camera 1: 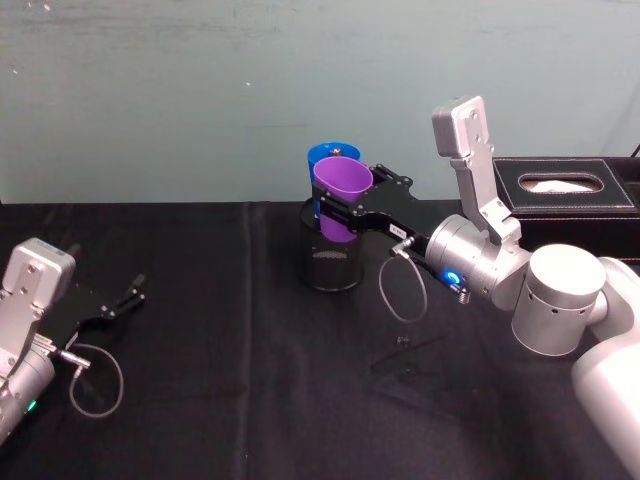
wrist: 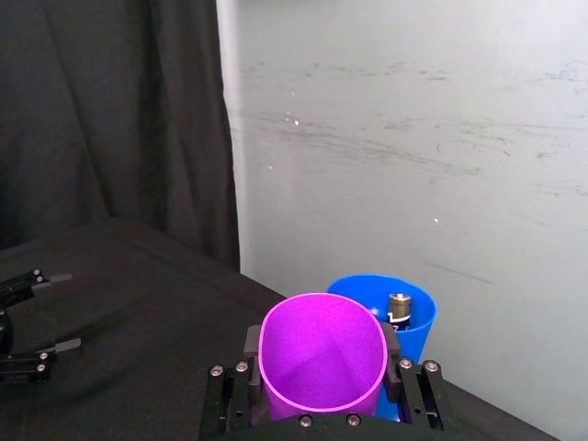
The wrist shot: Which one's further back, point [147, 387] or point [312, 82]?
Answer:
point [312, 82]
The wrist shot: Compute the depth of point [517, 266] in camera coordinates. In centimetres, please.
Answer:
roughly 57.9 cm
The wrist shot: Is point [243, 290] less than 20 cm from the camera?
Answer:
no
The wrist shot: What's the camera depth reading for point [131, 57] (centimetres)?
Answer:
roughly 71.1 cm
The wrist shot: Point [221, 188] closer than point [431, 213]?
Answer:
no
